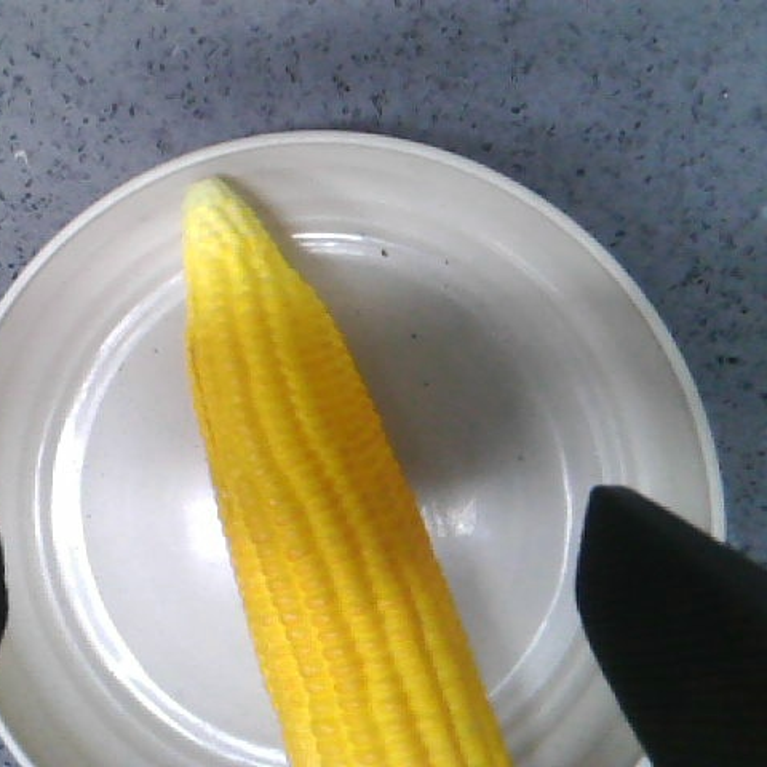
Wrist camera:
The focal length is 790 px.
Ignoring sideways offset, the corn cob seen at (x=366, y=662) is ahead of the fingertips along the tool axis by 0.027 m.
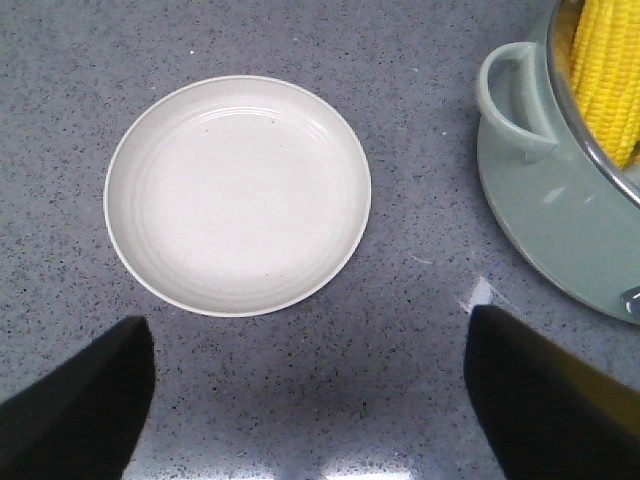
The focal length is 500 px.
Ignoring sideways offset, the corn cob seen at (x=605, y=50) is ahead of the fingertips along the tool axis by 0.201 m.
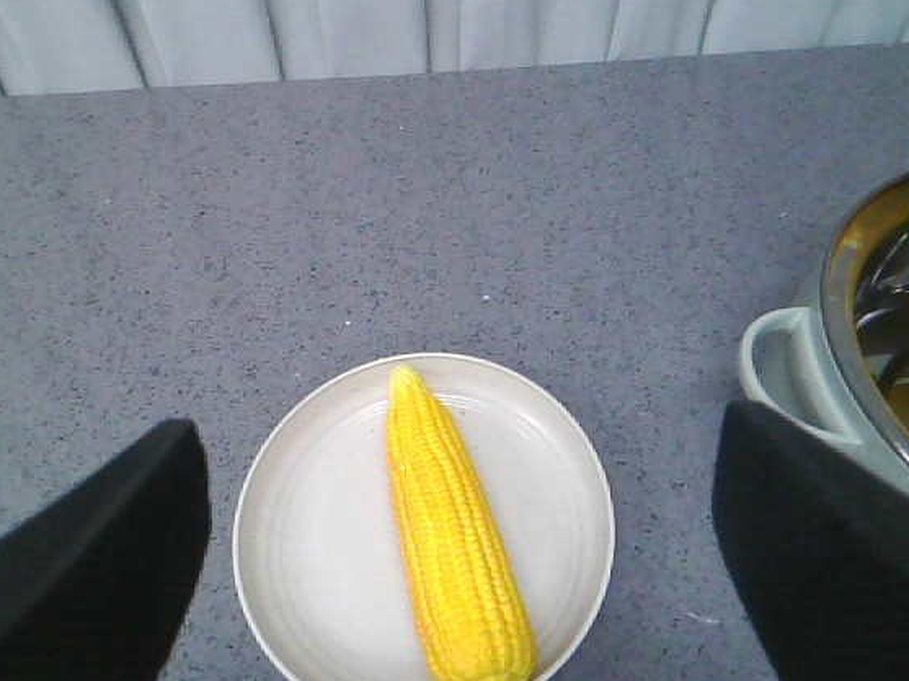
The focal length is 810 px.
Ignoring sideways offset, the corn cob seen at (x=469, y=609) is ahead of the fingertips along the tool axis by 0.177 m.
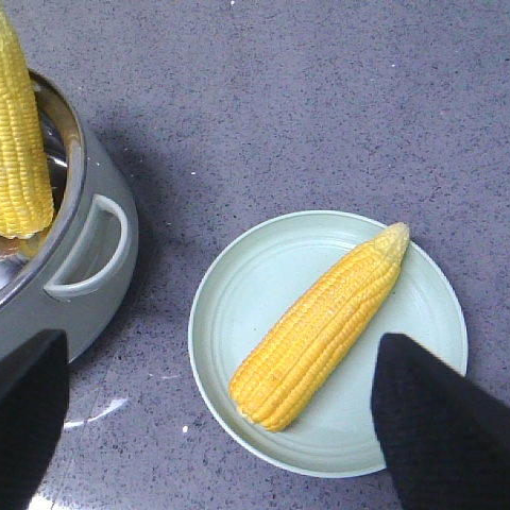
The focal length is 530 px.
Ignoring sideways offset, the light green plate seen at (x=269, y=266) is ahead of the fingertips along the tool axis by 0.288 m.
